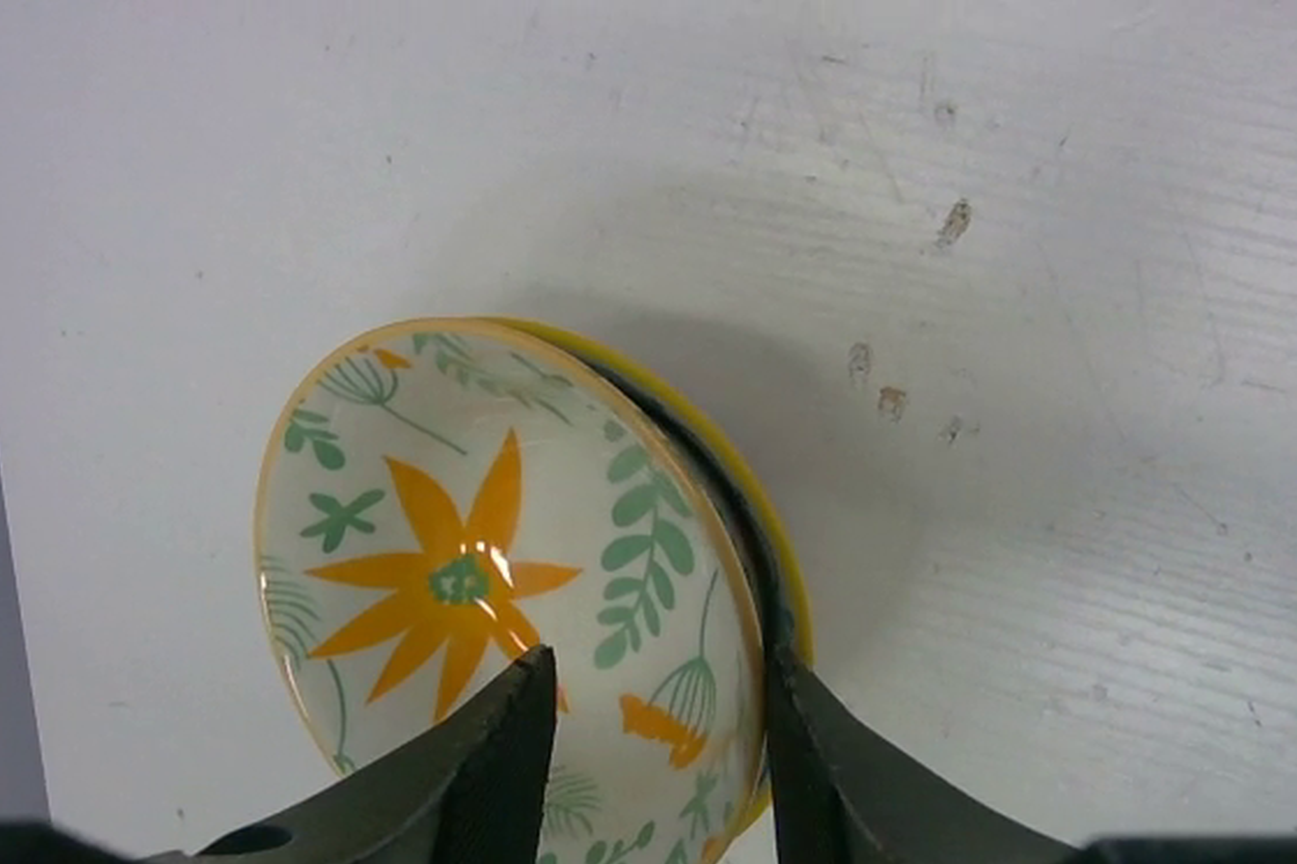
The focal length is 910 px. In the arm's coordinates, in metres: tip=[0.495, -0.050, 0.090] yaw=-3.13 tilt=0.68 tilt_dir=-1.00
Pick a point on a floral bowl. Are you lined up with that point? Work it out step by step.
Floral bowl: at (469, 506)
Where the gripper would land if it went straight down: (788, 587)
Error right in the picture ≈ -0.071 m
Error up in the picture ≈ 0.018 m
Picture right, in the arm's axes = (cos(yaw), sin(yaw)) = (cos(-3.13), sin(-3.13)) = (-1.000, -0.012)
Picture up, in the arm's axes = (-sin(yaw), cos(yaw)) = (0.012, -1.000)
Move = error right × picture right + error up × picture up = -0.071 × (-1.000, -0.012) + 0.018 × (0.012, -1.000) = (0.071, -0.017) m
Target = tip + move = (0.495, -0.050) + (0.071, -0.017) = (0.566, -0.067) m
Distance to move = √(0.071² + (-0.017)²) = 0.073 m
Lined up (within 0.02 m)? 0.073 ≥ 0.02, so no
